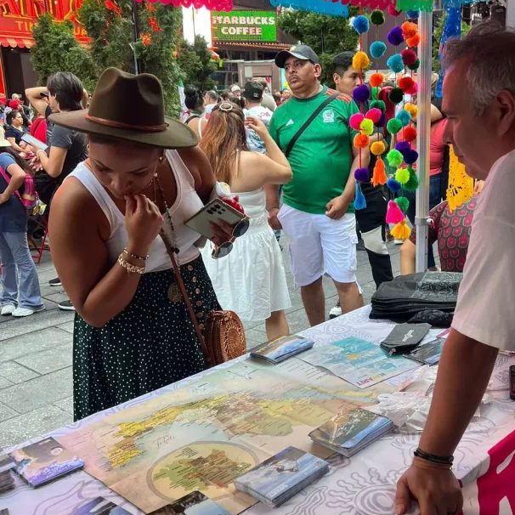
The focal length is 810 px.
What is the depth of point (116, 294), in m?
1.677
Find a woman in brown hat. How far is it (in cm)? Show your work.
Pixel: (131, 243)
Edges: (128, 399), (133, 76)
Size in pixels = sqrt((133 - 128)**2 + (399 - 76)**2) = 323 px
Physical size ~ 68.9 cm
Depth = focal length * physical size / size in pixels = 810 * 68.9 / 323 = 172.8 cm
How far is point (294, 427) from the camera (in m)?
1.584
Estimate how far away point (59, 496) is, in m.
1.396
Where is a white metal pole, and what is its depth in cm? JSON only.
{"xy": [423, 111], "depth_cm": 285.3}
